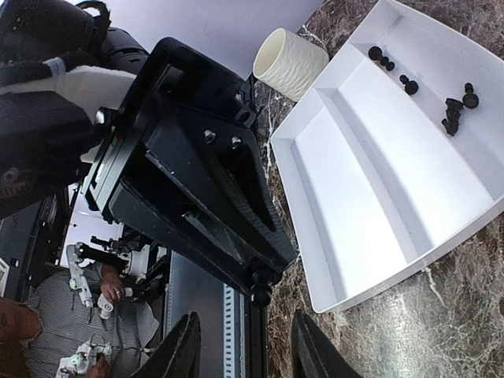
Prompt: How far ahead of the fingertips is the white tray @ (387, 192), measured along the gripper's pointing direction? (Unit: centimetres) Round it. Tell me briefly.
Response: Around 15 centimeters forward.

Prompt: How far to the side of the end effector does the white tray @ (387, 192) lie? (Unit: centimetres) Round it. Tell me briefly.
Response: 14 centimeters right or so.

